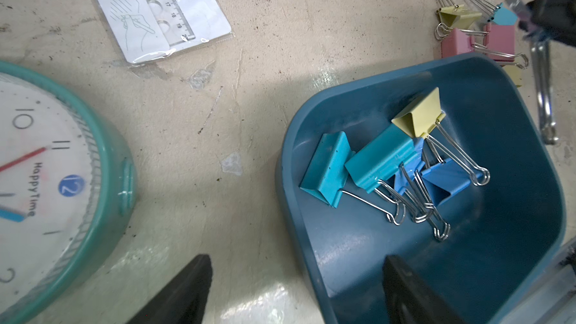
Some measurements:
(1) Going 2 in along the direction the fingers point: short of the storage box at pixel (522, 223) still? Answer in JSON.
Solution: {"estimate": true}
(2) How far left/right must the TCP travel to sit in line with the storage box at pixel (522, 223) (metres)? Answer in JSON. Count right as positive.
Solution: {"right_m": 0.211}
